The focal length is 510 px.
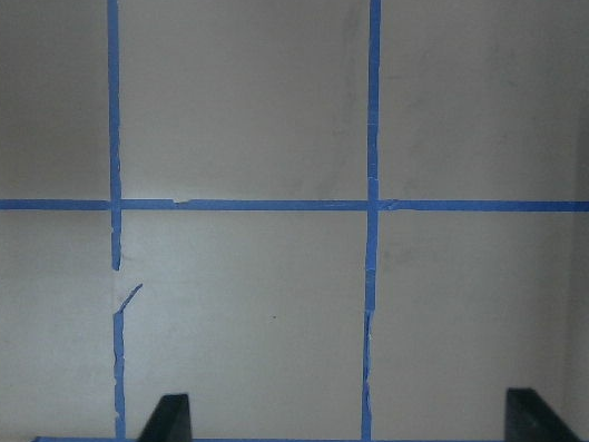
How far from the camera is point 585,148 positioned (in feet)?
1.57

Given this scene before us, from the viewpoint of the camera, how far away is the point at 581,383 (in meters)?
0.51

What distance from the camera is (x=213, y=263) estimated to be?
503 mm

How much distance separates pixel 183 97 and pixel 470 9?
28.0 cm

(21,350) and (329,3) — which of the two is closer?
(329,3)

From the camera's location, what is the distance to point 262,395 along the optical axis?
51.7 cm

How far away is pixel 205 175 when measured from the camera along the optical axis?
494 mm

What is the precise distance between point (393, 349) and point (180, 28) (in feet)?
1.21

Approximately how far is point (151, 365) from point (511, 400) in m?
0.44

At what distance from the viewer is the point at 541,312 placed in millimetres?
499

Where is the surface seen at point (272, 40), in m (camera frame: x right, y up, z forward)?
(-0.021, 0.168, 0.478)

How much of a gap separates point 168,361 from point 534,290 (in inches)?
14.44

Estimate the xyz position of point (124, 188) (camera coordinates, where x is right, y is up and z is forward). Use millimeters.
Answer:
(-163, 31, 498)

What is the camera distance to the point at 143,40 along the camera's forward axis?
48.2 centimetres

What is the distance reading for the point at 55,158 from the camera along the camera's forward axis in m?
0.50

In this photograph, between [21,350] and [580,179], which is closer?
[580,179]

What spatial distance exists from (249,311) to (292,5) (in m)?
0.29

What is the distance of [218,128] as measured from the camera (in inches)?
19.24

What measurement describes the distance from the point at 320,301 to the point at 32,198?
0.964ft

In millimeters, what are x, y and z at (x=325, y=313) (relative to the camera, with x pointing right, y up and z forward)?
(31, -91, 506)
